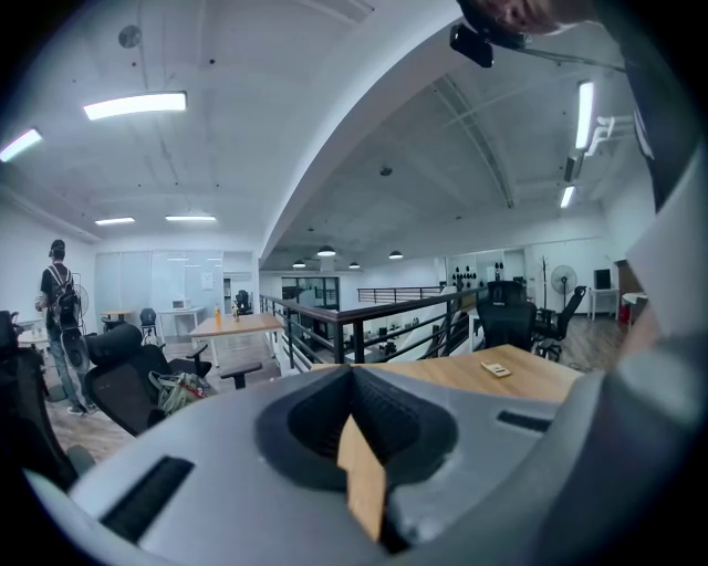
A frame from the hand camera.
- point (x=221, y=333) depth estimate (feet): 5
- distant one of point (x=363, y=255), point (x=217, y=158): point (x=363, y=255)
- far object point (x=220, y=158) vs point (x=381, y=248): point (x=381, y=248)
